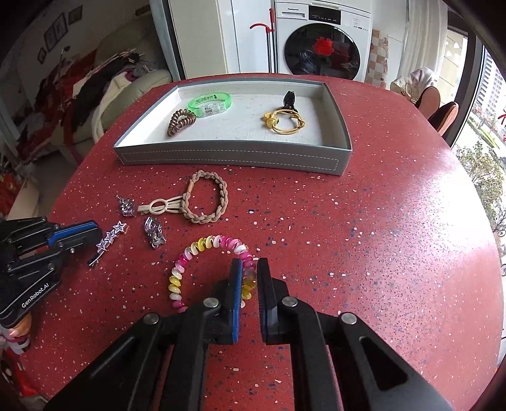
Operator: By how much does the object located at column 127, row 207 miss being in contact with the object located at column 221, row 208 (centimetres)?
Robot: 6 cm
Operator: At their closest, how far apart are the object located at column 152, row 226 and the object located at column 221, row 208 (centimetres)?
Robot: 2 cm
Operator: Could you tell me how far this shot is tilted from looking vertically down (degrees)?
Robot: 36 degrees
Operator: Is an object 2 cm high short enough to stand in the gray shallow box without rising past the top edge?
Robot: yes
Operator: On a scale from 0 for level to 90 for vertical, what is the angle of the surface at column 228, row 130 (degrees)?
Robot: 1 degree
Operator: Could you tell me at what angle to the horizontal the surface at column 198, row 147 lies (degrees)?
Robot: 86 degrees
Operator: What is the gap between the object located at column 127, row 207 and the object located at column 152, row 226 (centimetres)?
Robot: 2 cm
